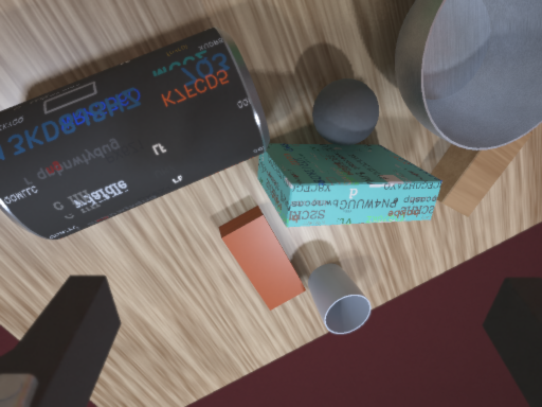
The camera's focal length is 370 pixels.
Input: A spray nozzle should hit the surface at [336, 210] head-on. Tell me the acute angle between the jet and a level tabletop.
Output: 90°
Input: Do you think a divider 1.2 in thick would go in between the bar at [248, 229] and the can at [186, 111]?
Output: Yes
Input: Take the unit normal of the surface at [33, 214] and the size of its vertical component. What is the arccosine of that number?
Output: 13°
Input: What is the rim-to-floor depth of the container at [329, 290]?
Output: 1.6 in
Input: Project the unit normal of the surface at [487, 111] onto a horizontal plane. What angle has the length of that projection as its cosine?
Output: 22°
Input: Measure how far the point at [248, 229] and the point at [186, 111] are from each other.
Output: 4.3 in
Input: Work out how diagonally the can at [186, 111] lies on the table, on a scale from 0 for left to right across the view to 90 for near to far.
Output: 19°
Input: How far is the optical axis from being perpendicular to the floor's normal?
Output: 60°
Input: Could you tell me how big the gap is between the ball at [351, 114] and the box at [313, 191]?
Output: 0.2 in
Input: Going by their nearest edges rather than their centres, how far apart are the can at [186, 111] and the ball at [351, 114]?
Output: 1.4 in
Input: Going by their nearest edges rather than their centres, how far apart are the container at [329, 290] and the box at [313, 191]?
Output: 2.9 in
